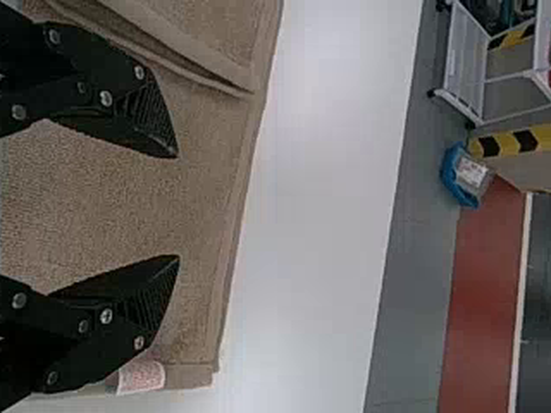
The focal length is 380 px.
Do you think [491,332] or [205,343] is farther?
[491,332]

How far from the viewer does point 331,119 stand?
0.362 metres

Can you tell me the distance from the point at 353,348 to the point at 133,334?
0.266 meters

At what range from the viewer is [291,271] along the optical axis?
0.330 metres

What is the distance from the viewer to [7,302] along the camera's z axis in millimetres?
109

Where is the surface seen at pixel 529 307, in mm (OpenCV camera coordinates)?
(1778, 708, 2451)

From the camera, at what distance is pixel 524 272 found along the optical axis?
239.1 centimetres

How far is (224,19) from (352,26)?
154mm

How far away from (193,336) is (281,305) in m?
0.080

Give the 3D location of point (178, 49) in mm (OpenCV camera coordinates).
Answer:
(-66, -108, 261)

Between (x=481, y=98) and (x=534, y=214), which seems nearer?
(x=481, y=98)

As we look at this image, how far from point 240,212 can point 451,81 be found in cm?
189.4

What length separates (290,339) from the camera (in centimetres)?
32.5

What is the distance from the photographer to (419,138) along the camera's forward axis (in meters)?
1.785

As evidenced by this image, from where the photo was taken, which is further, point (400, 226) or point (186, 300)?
point (400, 226)

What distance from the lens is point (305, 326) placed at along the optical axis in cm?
33.5

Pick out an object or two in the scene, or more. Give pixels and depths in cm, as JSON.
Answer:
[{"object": "small pale tag", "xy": [142, 377], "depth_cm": 23.4}]

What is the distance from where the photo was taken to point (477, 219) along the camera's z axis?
6.811ft
